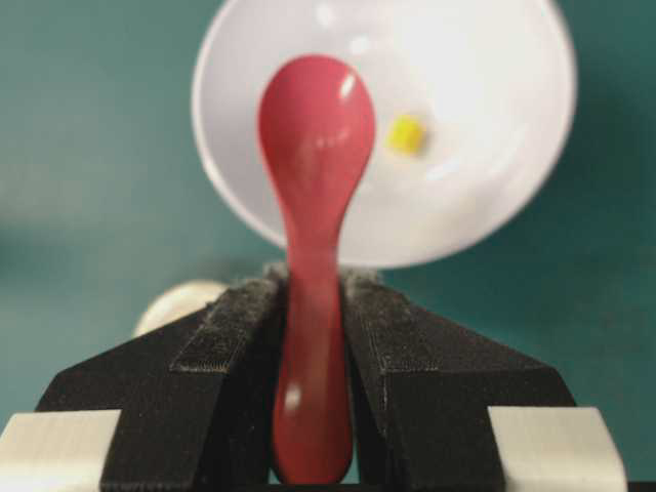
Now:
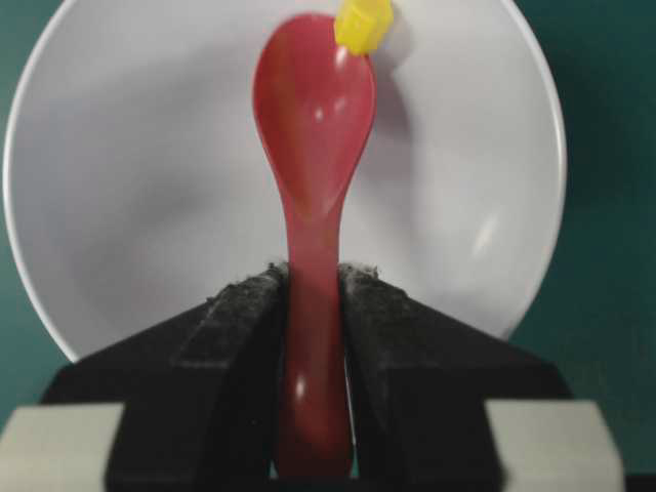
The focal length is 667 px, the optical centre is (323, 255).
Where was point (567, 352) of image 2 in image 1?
[591, 253]
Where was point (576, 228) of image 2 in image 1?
[600, 162]
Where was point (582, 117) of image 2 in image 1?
[607, 83]
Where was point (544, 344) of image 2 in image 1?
[573, 247]
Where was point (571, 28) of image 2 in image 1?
[599, 22]
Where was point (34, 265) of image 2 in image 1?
[213, 135]
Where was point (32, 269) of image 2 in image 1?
[212, 136]
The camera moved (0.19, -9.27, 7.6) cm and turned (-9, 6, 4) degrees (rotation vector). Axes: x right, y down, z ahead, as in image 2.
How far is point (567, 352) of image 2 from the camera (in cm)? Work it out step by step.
In image 1: (591, 253)
Lens distortion: small
Without the rotation = (591, 253) rotated by (9, -6, -4) degrees = (512, 133)
Disparity in y = 133 - 352 = -219 px
Pixels from centre = 133 - 255 = -122 px
Depth = (focal length × move down - pixels from centre × move ahead) / disparity = (667 × (-9.27) - (-122) × 7.6) / (-219) = (-6183.09 - (-927.2)) / (-219) = -5255.89 / (-219) = 24.0 cm
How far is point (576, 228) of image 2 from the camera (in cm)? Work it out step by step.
In image 1: (600, 162)
Lens distortion: small
Without the rotation = (600, 162) rotated by (9, -6, -4) degrees = (519, 40)
Disparity in y = 40 - 228 = -188 px
Pixels from centre = 40 - 255 = -215 px
Depth = (focal length × move down - pixels from centre × move ahead) / disparity = (667 × (-9.27) - (-215) × 7.6) / (-188) = (-6183.09 - (-1634)) / (-188) = -4549.09 / (-188) = 24.2 cm
